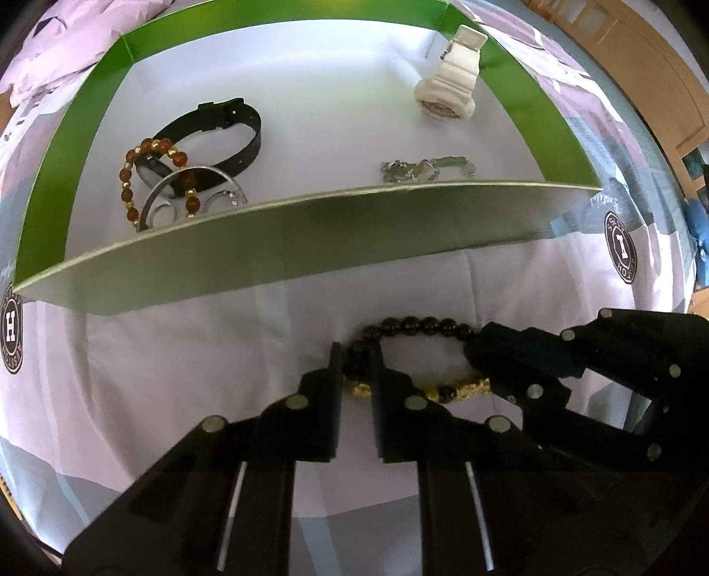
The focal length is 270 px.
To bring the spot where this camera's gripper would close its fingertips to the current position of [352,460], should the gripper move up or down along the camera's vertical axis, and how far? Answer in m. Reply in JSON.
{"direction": "down", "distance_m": 0.053}

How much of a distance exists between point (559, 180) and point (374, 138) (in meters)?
0.12

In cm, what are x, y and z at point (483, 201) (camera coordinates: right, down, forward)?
(4.5, -2.8, 8.5)

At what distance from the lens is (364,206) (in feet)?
0.24

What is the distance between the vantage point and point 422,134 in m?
0.17

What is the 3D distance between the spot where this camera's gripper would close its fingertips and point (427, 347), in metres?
0.04

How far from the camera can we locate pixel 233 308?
0.12m

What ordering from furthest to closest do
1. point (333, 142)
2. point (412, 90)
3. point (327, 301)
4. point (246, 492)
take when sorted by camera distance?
point (412, 90) > point (333, 142) > point (327, 301) > point (246, 492)

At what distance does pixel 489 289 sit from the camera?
0.14 m

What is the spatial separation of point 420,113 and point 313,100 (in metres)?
0.08

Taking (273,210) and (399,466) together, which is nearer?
(273,210)

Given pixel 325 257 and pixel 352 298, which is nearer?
pixel 325 257

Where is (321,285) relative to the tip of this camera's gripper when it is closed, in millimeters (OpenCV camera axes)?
(-16, -33, 1)

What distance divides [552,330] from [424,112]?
180 millimetres

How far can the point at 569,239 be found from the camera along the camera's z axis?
0.541 ft

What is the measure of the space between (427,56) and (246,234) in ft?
0.83

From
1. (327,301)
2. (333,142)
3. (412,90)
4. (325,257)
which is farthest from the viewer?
(412,90)

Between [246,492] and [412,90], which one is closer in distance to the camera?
[246,492]

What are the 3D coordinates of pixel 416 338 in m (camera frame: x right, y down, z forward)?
(0.031, 0.028, 0.133)

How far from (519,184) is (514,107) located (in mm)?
113

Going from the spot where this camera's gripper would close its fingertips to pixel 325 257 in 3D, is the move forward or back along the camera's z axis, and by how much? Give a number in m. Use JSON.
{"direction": "back", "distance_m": 0.021}

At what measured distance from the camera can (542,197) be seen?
3.52 inches

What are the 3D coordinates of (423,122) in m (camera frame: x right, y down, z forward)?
(0.050, -0.115, 0.168)

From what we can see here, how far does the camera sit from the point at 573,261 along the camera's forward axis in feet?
0.53

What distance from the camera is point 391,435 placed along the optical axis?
0.230 ft

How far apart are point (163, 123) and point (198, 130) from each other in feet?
0.15

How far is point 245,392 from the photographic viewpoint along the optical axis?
0.11m
